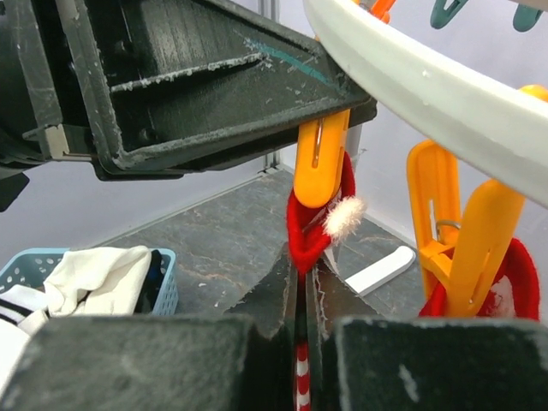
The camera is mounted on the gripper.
### Could you estimate how far point (24, 331) is from the camera in cm? Answer in JSON.
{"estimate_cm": 37.2}

### Seen from the camera, which is farther off, point (196, 230) or point (481, 268)? Answer in JSON.
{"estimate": "point (196, 230)"}

### What's the range from the camera to point (314, 123) in cm? Answer in JSON.
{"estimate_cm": 12.1}

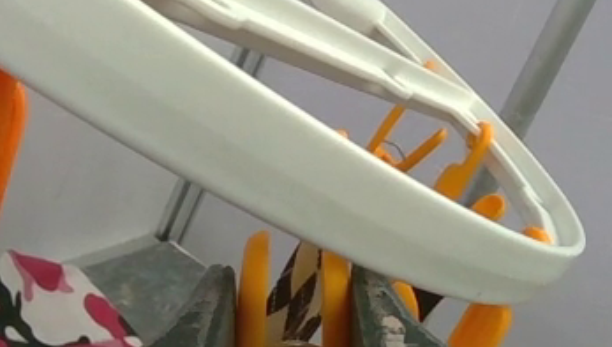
### Could you estimate how far point (201, 168) is from the camera in cm? Answer in JSON.
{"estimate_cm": 10.5}

### Seen from the camera, which is farther off, point (431, 29) or point (150, 117)? Answer in JSON.
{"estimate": "point (431, 29)"}

### What's the range from the camera to point (134, 330) in cm? Answer in JSON.
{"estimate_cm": 75.3}

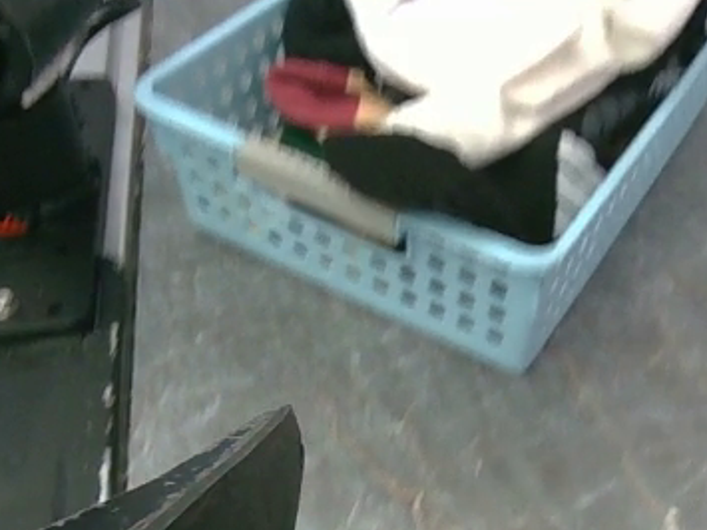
### Could you estimate how far point (273, 529) is from the camera in cm? Answer in JSON.
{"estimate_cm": 13.3}

### Seen from the camera, which is farther off, point (124, 104) or point (435, 337)? Answer in JSON.
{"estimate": "point (124, 104)"}

### What's the range from the camera to point (429, 62) in cm? Answer in JSON.
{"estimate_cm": 38.9}

